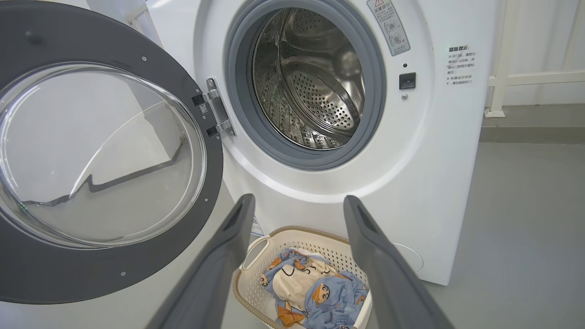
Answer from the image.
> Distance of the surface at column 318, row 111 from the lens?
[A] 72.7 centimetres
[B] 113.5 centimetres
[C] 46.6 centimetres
A
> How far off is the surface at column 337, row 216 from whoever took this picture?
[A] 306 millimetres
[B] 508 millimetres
B
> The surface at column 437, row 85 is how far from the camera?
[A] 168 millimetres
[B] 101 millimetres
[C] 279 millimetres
C
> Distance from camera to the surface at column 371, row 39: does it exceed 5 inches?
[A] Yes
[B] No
A
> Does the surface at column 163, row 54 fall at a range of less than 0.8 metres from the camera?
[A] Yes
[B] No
A
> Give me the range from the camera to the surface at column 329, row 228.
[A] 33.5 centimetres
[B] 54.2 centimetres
B
